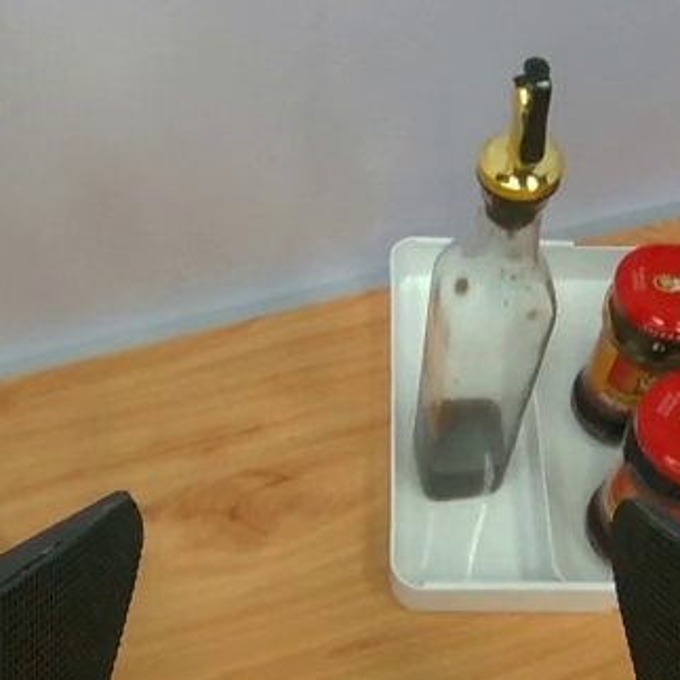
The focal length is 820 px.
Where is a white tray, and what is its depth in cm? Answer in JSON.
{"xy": [508, 550], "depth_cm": 52.1}
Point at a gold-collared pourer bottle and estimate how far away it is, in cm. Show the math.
Pixel: (489, 308)
Opposite edges: (432, 273), (553, 287)
Size in pixels = sqrt((553 - 432)^2 + (287 - 273)^2) = 122 px
Actual size: about 5.8 cm
Distance = focal length * actual size / size in pixels = 820 * 5.8 / 122 = 39.0 cm
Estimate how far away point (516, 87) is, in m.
0.311
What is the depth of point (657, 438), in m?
0.408
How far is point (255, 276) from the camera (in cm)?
62.6
